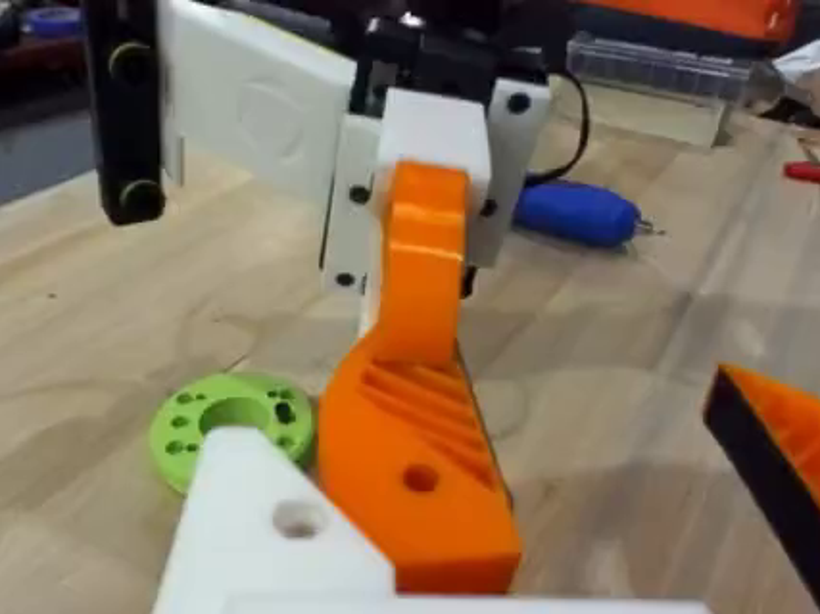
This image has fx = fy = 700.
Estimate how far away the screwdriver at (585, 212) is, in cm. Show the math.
Real size ≈ 4.6 cm
Edges: (578, 243), (592, 187)
Size in pixels = √((592 − 578)² + (243 − 187)²) = 58 px
Distance from the camera = focal length × real size / size in pixels = 700 × 4.6 / 58 = 55.5 cm
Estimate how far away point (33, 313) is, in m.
0.491
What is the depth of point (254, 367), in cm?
45.3
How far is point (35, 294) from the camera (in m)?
0.511
